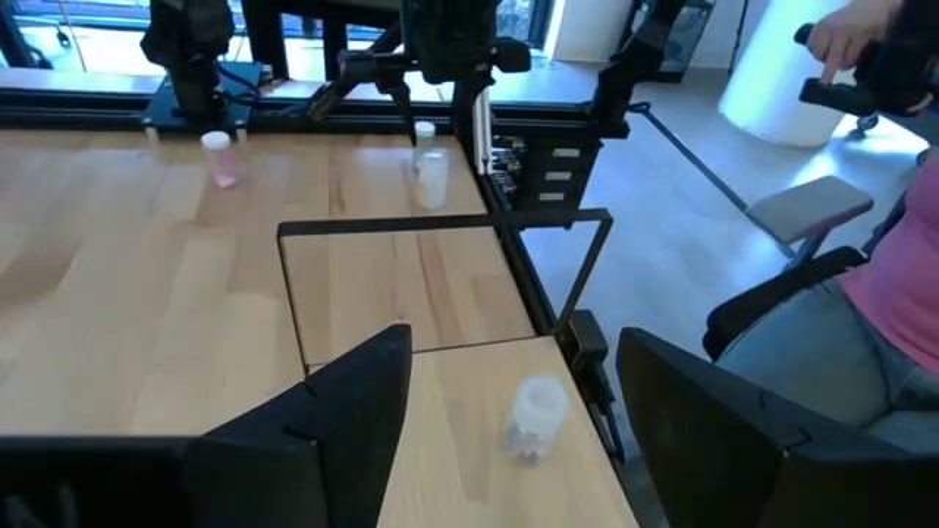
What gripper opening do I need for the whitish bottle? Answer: 32 mm.
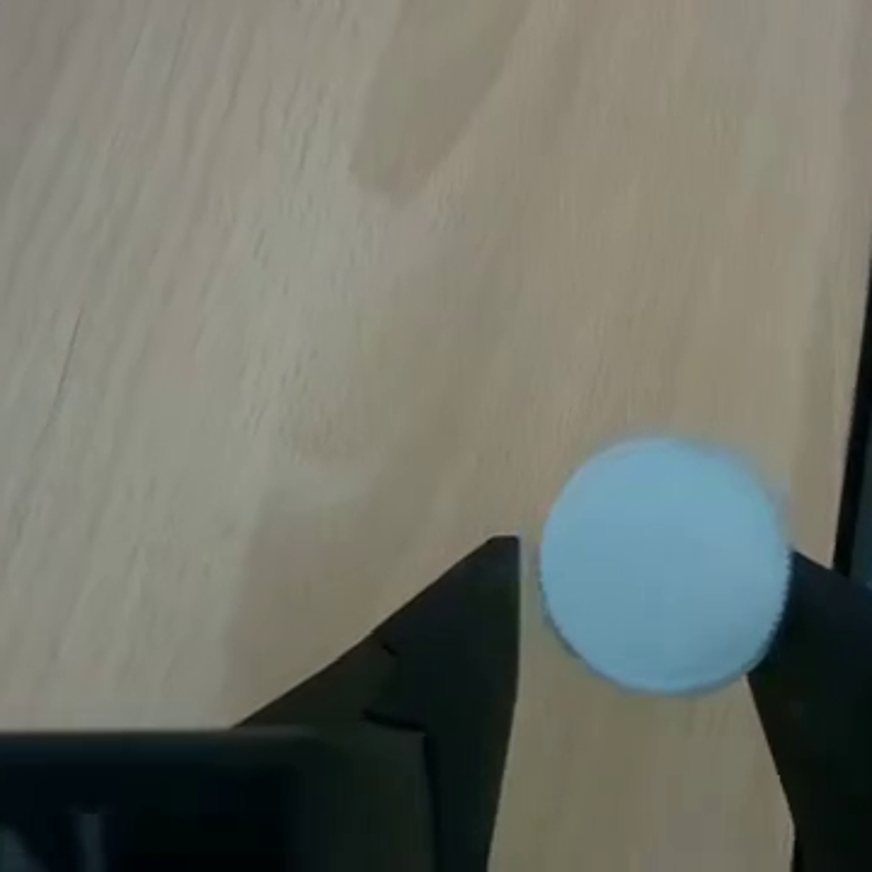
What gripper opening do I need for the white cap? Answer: 27 mm.
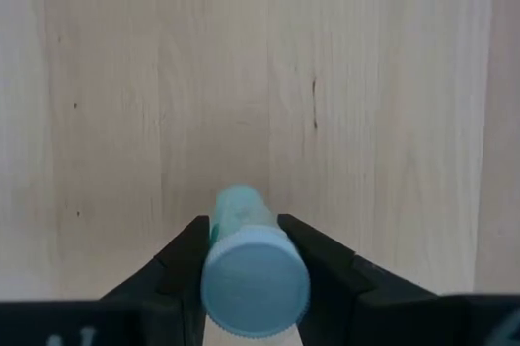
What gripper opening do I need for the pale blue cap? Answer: 25 mm.
